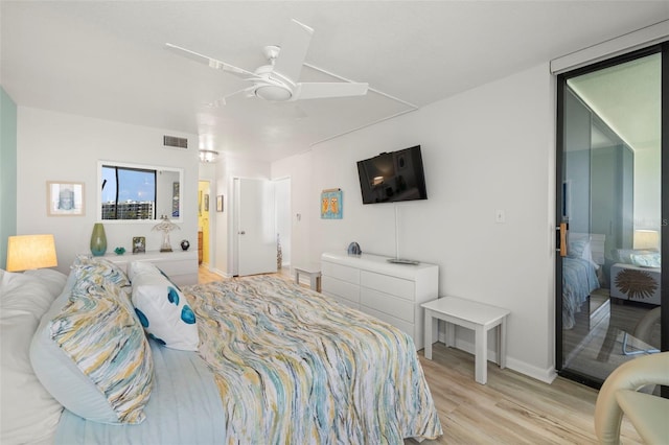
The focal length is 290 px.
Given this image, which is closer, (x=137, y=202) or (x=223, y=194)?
(x=137, y=202)

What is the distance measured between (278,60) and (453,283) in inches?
102

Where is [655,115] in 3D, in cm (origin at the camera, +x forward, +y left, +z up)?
(200, -220, 73)

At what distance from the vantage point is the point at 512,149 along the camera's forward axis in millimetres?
2566

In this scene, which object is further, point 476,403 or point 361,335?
point 476,403

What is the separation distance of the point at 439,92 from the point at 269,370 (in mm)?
2839

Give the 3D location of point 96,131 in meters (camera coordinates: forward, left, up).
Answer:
(3.59, 2.92, 1.12)

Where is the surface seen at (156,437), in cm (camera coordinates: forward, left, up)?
(103, 63, -76)

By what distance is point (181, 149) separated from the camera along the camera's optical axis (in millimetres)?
4180

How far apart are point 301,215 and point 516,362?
4.05m

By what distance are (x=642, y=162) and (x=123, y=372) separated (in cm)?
325

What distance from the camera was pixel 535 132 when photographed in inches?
95.6

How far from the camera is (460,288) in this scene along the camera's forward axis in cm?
297

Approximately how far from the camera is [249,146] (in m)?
5.02

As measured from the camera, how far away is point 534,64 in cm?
238

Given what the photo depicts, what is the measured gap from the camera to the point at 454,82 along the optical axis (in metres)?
2.67

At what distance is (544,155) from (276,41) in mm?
2254

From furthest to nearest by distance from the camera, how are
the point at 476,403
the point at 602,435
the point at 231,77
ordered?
the point at 231,77 > the point at 476,403 > the point at 602,435

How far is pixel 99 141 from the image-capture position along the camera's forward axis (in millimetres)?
3613

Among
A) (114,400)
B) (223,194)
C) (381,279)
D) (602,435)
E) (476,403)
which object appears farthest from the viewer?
(223,194)

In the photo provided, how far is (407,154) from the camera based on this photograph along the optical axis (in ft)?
10.5

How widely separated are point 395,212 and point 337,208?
3.79 ft

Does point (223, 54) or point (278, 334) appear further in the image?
point (223, 54)
